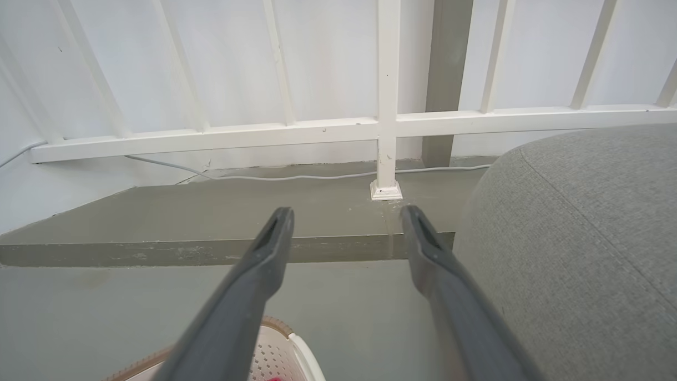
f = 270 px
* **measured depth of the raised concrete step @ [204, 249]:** 23 inches
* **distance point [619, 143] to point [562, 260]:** 5 inches
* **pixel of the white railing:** [387, 126]
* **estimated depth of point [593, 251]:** 7 inches
